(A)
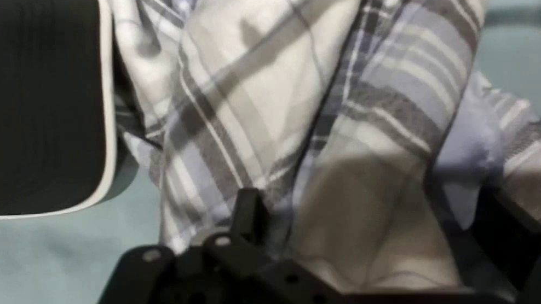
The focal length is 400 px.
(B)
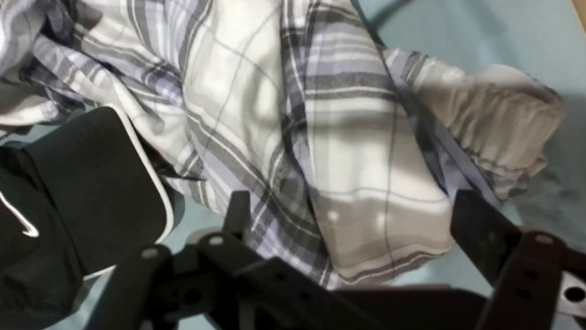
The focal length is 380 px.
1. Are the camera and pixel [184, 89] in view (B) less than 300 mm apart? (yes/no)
yes
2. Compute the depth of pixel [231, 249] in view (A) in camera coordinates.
112 mm
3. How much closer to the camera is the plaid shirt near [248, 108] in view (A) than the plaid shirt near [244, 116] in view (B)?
58 mm
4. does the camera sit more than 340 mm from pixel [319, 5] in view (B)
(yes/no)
no
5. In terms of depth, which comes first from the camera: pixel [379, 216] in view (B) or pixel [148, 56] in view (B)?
pixel [379, 216] in view (B)
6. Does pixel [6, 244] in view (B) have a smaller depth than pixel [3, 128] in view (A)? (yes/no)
no
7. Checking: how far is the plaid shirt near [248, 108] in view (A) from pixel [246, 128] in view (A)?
8 mm
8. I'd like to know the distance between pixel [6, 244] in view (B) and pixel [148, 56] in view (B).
180 mm
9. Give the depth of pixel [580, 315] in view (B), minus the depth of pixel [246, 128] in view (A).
-38 mm
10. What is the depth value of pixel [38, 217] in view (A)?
225 mm
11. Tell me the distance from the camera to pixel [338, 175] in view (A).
134 mm
